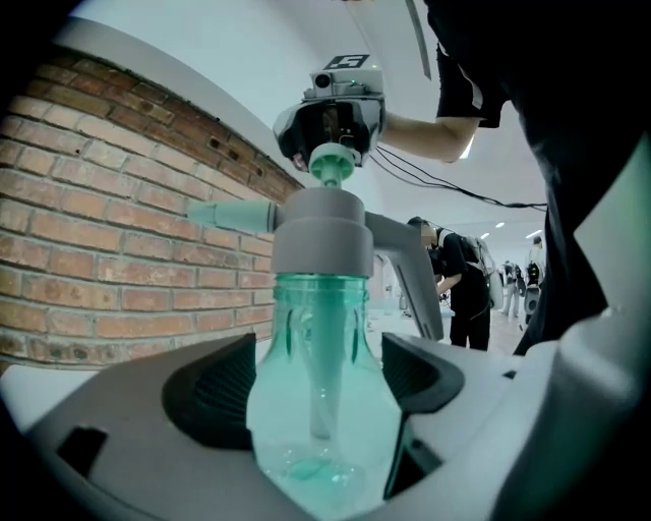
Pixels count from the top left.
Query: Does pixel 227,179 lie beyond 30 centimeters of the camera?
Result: Yep.
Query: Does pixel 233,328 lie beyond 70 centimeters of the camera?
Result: Nope.
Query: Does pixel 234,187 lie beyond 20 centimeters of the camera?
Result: Yep.
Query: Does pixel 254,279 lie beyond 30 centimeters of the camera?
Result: Yep.
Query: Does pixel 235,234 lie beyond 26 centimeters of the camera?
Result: Yep.
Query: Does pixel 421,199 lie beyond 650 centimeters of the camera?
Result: Nope.
